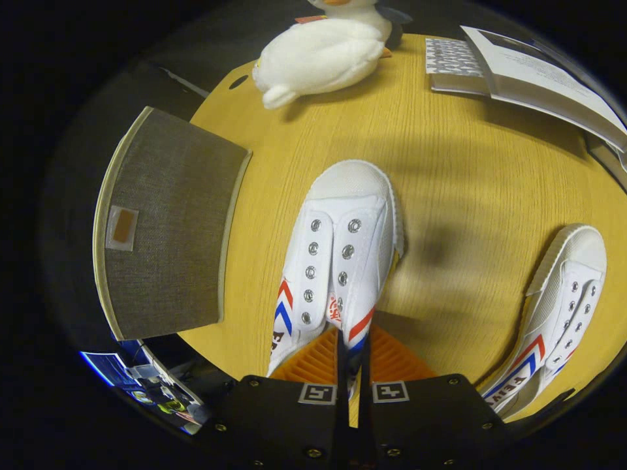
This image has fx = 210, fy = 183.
* **farther item, the grey fabric storage box @ 172,222 vs the yellow wooden table @ 465,196:** the grey fabric storage box
* **the spot at 172,242 distance from viewpoint:** 0.193 metres
* **the spot at 435,280 depth from viewpoint:** 0.154 metres
* **the spot at 384,370 camera depth:** 0.077 metres
* **the spot at 498,324 z-depth:** 0.119 metres
* **dist the yellow wooden table @ 465,196 to the grey fabric storage box @ 172,222:** 0.283 metres
* **sensor-to-spot at 401,141 distance:** 0.179 metres
